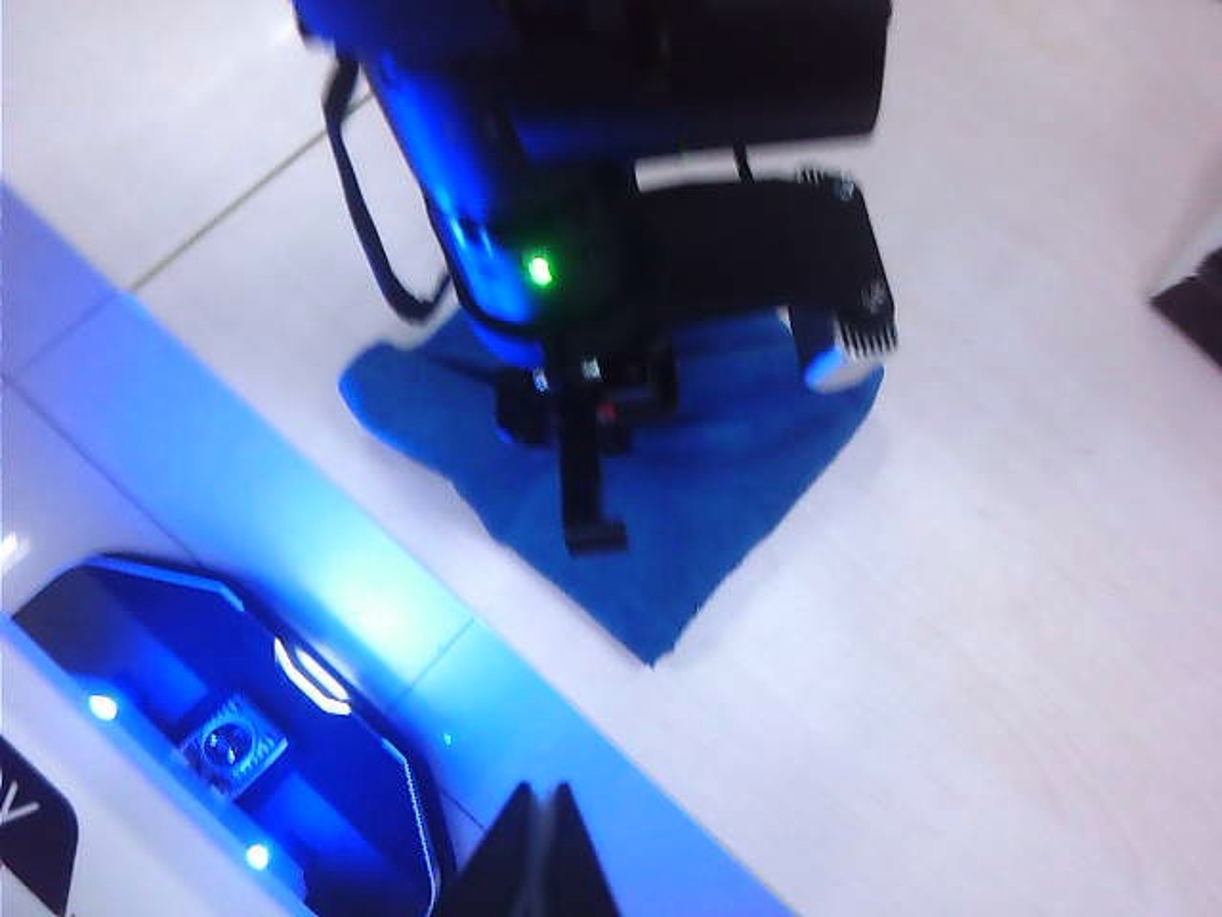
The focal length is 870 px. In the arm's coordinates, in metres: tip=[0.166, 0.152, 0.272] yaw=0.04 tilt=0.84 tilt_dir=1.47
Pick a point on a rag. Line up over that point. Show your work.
Rag: pixel (707, 497)
Where the gripper would land: (505, 730)
Error right in the image: about 0.075 m
Error up in the image: about 0.090 m
Image right, in the arm's axes = (cos(yaw), sin(yaw)) = (cos(0.04), sin(0.04)) = (0.999, 0.040)
Image up, in the arm's axes = (-sin(yaw), cos(yaw)) = (-0.040, 0.999)
Move = error right * image right + error up * image up = 0.075 * (0.999, 0.040) + 0.090 * (-0.040, 0.999) = (0.071, 0.093) m
Goal = tip + move = (0.166, 0.152) + (0.071, 0.093) = (0.237, 0.245) m
Length of the move = sqrt(0.071^2 + 0.093^2) = 0.117 m
Already lined up (within 0.02 m)? 0.117 >= 0.02, so no
